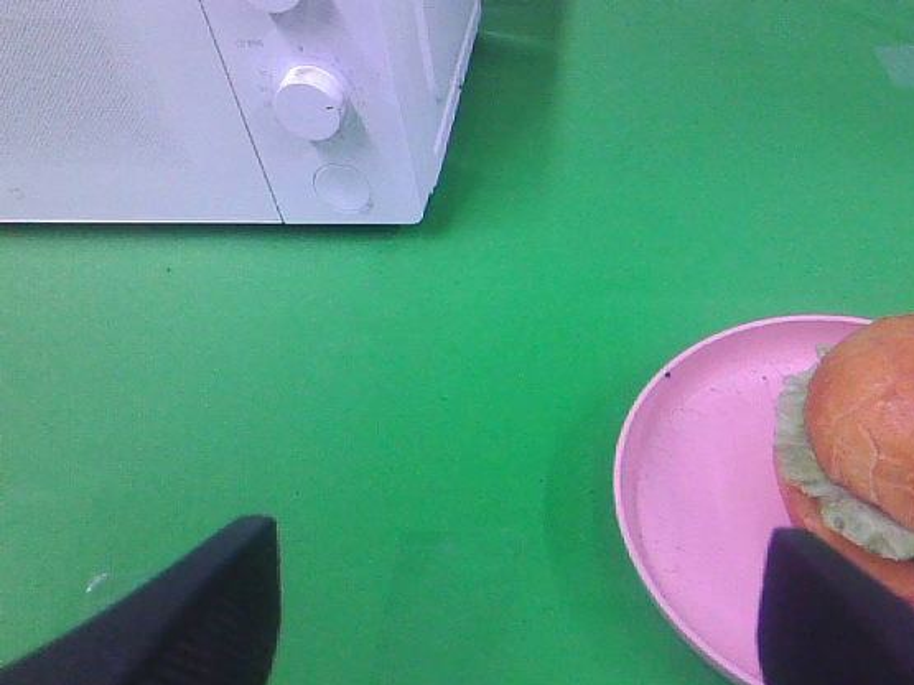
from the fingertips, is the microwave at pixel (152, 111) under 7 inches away no
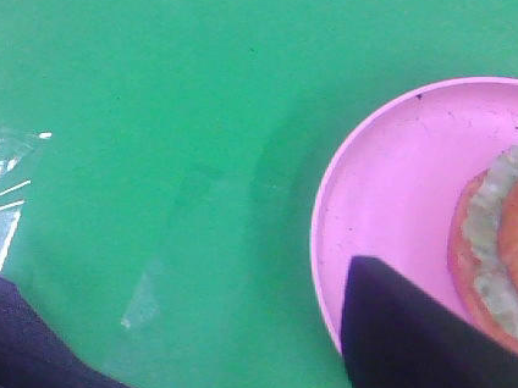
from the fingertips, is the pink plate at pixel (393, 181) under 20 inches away yes
